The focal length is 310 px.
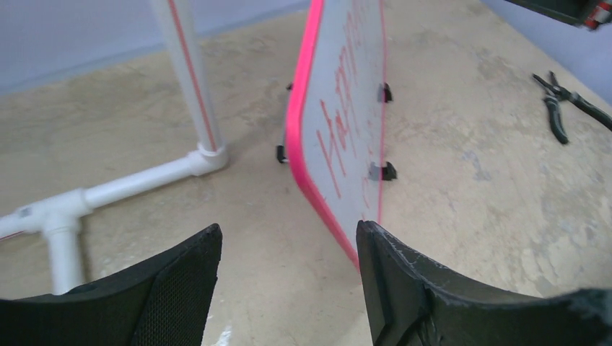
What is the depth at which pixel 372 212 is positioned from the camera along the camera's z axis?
0.343 meters

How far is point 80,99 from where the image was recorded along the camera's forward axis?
460 millimetres

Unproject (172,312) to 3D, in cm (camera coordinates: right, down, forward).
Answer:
(-3.5, 3.4, 7.7)

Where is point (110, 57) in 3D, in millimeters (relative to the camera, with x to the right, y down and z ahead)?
(-336, -198, 512)

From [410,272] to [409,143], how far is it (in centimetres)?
43.0

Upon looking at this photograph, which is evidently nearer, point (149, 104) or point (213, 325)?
point (213, 325)

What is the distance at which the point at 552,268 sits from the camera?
416mm

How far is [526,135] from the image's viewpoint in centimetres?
52.3

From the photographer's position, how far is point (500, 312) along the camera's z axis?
4.1 centimetres

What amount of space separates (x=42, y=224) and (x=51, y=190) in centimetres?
6.7

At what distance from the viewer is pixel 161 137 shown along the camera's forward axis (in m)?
0.444

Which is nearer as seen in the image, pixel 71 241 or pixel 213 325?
pixel 213 325

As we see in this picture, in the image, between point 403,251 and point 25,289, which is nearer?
point 403,251

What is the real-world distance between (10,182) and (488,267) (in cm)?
62.8

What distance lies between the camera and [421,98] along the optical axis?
0.537 m

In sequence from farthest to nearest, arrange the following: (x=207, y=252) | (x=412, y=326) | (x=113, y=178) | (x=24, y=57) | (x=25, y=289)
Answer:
1. (x=24, y=57)
2. (x=113, y=178)
3. (x=25, y=289)
4. (x=207, y=252)
5. (x=412, y=326)

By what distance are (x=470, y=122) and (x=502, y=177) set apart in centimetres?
10.7

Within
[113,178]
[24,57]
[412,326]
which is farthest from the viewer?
[24,57]

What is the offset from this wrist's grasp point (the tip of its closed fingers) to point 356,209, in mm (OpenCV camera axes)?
(43, 2, 95)

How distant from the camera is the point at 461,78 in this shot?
57.2 cm

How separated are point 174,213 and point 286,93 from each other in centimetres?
25.4

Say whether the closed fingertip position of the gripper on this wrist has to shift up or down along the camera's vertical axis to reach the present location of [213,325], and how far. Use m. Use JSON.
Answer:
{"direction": "down", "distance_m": 0.029}

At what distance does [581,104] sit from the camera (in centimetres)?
56.6

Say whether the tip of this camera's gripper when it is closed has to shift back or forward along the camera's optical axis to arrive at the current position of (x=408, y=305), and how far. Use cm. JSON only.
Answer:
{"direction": "back", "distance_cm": 7.6}

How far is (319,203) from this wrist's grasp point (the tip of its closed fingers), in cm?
1.7

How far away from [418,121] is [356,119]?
0.296m

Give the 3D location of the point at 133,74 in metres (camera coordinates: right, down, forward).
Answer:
(-0.286, -0.163, 0.494)
